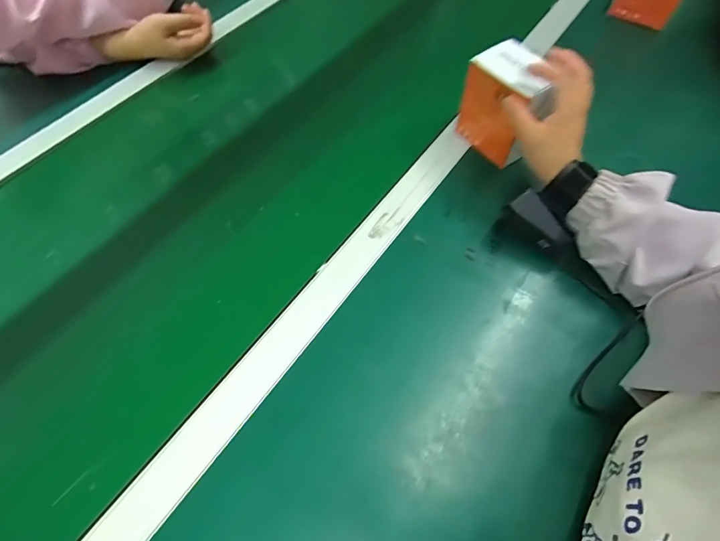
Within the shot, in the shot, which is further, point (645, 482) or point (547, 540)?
point (547, 540)

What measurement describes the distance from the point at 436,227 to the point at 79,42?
58.5cm

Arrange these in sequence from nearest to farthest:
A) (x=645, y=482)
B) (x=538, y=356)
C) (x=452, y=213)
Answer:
(x=645, y=482)
(x=538, y=356)
(x=452, y=213)

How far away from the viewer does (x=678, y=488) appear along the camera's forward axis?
243 millimetres

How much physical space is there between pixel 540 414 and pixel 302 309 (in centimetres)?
25.9

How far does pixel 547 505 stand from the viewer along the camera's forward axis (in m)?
0.356

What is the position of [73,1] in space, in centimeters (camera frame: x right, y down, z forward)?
(-39.0, -36.5, 57.9)

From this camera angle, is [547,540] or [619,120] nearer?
[547,540]

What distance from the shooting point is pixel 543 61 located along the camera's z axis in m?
0.459

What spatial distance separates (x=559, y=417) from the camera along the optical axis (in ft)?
1.227

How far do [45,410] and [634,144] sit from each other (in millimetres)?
875

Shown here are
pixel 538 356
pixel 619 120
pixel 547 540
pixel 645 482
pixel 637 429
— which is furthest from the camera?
pixel 619 120

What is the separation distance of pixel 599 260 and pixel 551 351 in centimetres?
10.0

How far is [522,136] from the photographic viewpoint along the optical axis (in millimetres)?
449

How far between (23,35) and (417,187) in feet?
1.806

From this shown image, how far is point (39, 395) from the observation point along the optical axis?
0.531 metres

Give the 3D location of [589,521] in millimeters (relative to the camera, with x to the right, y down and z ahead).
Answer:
(162, 176, 300)

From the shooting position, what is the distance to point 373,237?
1.551 feet

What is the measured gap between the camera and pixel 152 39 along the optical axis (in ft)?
1.999

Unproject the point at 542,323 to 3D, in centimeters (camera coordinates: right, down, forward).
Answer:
(17.9, 5.2, 41.8)

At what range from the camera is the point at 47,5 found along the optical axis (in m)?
0.563

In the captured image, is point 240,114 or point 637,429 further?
point 240,114

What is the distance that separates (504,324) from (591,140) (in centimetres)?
39.7
